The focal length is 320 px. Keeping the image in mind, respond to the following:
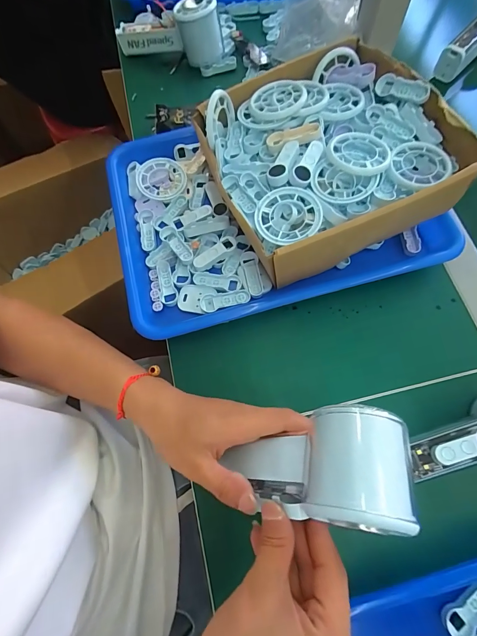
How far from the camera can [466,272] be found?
0.996 ft

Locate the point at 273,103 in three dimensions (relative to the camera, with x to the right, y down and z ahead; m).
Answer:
(0.035, -0.215, 0.325)

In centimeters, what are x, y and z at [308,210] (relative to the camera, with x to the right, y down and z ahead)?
(6.2, -9.6, 28.9)

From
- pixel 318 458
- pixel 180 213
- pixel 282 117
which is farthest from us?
pixel 180 213

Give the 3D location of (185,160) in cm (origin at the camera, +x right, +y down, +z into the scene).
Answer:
(-6.5, -19.4, 39.8)

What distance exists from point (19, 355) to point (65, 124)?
76.0 cm

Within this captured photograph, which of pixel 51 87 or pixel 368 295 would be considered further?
pixel 51 87

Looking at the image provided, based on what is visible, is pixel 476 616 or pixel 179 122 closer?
pixel 476 616

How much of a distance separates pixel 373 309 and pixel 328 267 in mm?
63

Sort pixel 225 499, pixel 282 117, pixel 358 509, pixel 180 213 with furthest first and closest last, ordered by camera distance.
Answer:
1. pixel 180 213
2. pixel 282 117
3. pixel 225 499
4. pixel 358 509

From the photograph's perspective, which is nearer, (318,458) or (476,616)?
(318,458)

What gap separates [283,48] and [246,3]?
19.4 cm

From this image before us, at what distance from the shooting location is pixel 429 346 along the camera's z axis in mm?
317

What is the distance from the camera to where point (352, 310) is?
1.070 feet

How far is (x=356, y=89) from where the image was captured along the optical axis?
32.4 centimetres

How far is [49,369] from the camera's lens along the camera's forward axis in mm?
295

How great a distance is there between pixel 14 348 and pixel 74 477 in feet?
0.423

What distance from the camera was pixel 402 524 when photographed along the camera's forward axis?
15.2 centimetres

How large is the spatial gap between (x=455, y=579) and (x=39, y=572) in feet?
0.912

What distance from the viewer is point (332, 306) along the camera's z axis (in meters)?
0.326

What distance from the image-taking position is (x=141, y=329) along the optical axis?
1.002 feet

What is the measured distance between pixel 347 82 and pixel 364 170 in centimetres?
12.6

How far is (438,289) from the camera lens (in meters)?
0.321
